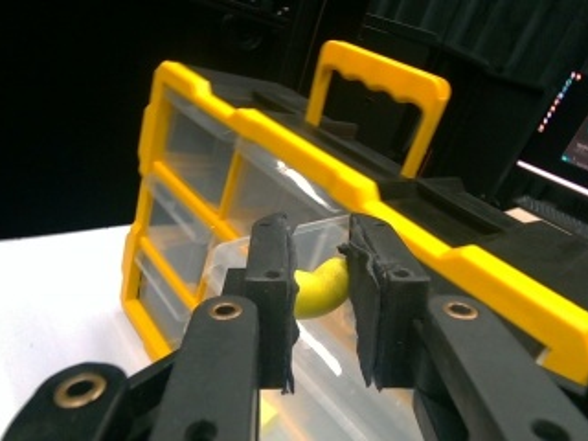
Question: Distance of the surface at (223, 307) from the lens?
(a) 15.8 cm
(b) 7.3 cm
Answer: (b) 7.3 cm

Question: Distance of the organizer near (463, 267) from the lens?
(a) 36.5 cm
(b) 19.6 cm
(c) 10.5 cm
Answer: (b) 19.6 cm

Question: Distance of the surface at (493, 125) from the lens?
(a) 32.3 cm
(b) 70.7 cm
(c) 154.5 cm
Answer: (c) 154.5 cm

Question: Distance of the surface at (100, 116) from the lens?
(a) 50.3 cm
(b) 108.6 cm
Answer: (b) 108.6 cm

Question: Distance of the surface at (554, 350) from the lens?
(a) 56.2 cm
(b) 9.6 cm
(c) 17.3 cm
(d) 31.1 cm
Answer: (c) 17.3 cm

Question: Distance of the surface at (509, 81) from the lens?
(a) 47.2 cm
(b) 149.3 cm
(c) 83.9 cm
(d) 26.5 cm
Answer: (b) 149.3 cm

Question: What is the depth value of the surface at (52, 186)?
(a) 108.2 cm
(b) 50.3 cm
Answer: (a) 108.2 cm

